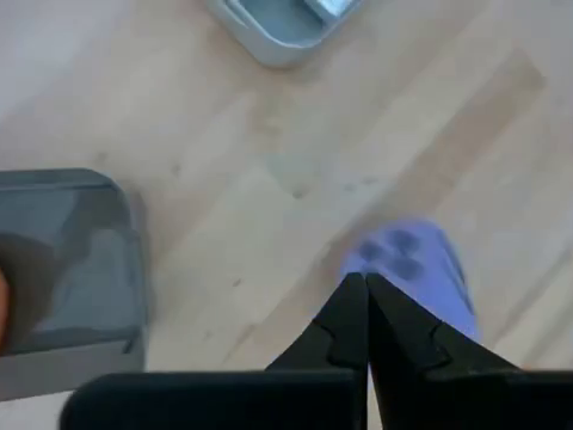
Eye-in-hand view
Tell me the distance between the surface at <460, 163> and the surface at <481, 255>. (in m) About 0.090 meters.
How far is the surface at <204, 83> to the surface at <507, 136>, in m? About 0.271 meters.
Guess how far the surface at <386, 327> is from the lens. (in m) About 0.075 meters.
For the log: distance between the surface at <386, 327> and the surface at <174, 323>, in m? About 0.268 meters.
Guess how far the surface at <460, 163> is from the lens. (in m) About 0.336 meters.
